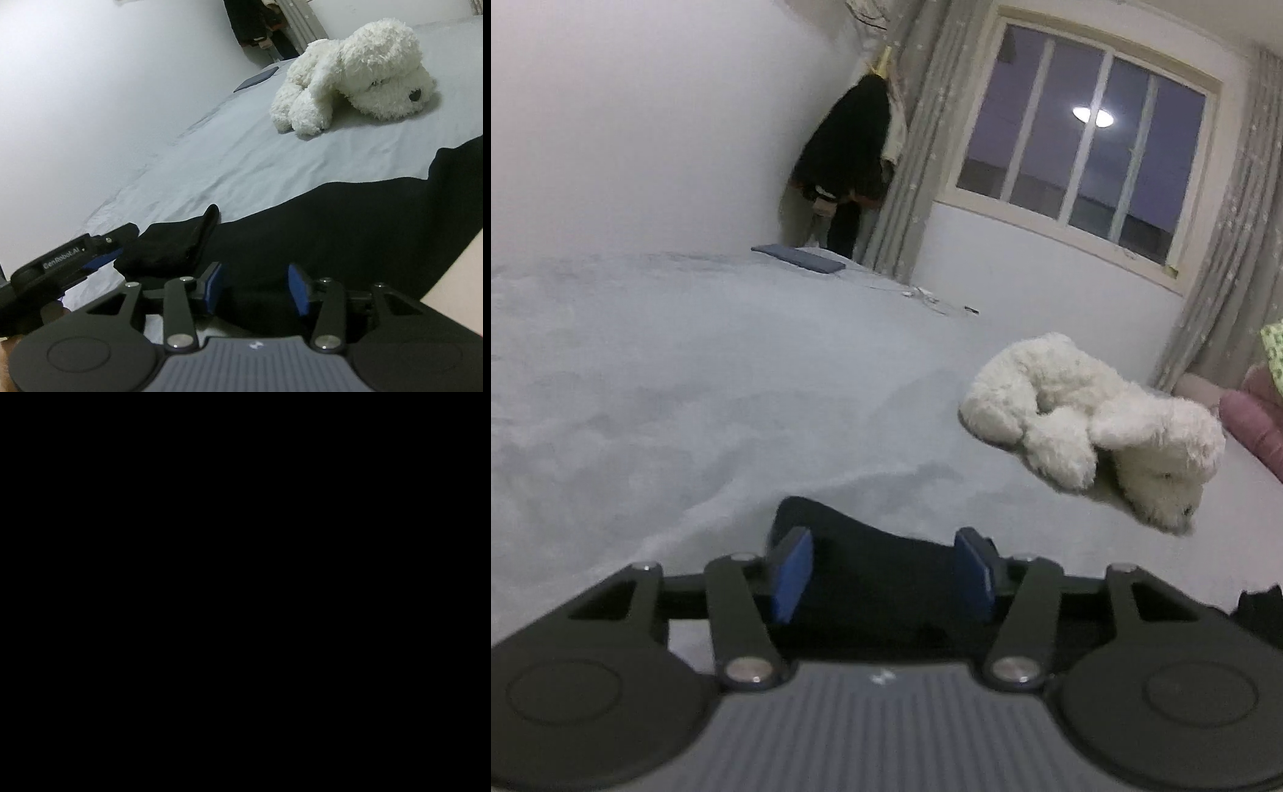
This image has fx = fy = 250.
farther from viewpoint the spot at (x=457, y=249) vs the black garment at (x=337, y=214) = black garment at (x=337, y=214)
the spot at (x=305, y=29) camera depth (metres) = 1.85
further back: the spot at (x=257, y=67) or the spot at (x=80, y=176) = spot at (x=257, y=67)
straight-line distance the spot at (x=305, y=29) to the black garment at (x=337, y=214) (metres) = 2.32
proximity winner the spot at (x=123, y=164) vs the spot at (x=93, y=289) = spot at (x=93, y=289)
the spot at (x=50, y=175) z distance from camera (metres) = 1.26
the spot at (x=457, y=249) ↔ the spot at (x=50, y=175) distance (metres) = 1.78
